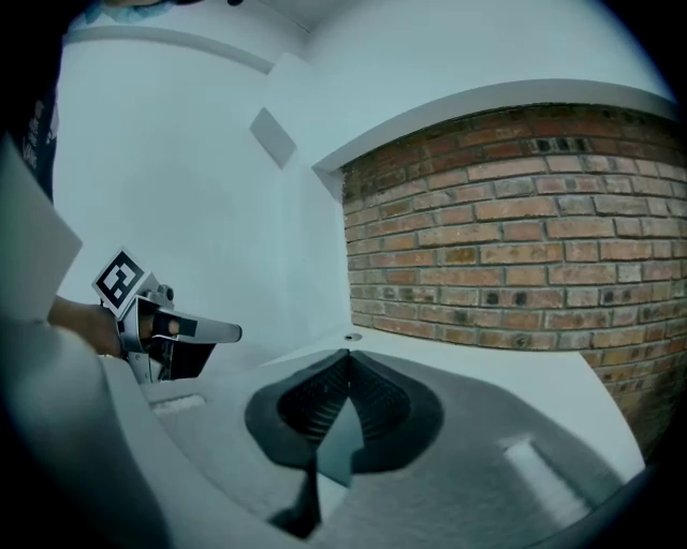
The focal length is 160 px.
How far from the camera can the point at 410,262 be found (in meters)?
0.509

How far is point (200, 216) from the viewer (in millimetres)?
419

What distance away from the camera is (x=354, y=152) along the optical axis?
1.682ft

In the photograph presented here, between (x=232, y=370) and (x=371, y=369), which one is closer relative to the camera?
(x=371, y=369)

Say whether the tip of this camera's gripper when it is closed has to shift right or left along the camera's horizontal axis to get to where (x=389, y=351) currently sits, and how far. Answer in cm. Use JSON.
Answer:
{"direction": "right", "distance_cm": 13.5}

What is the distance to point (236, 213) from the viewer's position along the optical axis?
0.509m

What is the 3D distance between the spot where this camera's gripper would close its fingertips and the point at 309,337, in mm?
513

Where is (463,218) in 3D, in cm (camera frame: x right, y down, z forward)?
(33.1, -15.1, 39.3)

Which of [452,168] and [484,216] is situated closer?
[484,216]

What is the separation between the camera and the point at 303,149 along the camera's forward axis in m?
0.547

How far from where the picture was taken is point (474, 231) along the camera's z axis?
375 millimetres

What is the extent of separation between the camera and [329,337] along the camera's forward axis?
22.92 inches

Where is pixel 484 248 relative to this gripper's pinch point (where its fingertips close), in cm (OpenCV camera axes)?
(38.2, -11.6, 25.6)

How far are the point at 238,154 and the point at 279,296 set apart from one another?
1.965ft

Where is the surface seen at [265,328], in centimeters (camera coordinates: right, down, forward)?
(-31.1, 22.1, 57.1)

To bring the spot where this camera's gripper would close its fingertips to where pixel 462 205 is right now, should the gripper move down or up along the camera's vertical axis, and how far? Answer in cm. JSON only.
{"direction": "up", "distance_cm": 24.4}

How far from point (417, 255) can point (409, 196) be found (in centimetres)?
19.9

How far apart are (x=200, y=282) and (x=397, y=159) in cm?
79.1

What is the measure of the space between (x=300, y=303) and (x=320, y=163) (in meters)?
0.544

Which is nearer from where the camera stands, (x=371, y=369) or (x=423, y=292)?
(x=371, y=369)

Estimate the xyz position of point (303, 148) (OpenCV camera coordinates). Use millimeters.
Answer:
(-172, -489, 546)

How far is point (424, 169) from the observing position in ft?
1.463

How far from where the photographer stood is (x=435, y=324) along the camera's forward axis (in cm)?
46.4

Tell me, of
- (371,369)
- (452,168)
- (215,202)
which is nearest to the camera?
(371,369)

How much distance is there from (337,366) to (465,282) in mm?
464

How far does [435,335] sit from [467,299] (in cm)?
15.2

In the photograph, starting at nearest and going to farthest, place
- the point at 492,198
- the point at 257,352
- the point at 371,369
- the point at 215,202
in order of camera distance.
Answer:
the point at 371,369 < the point at 492,198 < the point at 215,202 < the point at 257,352
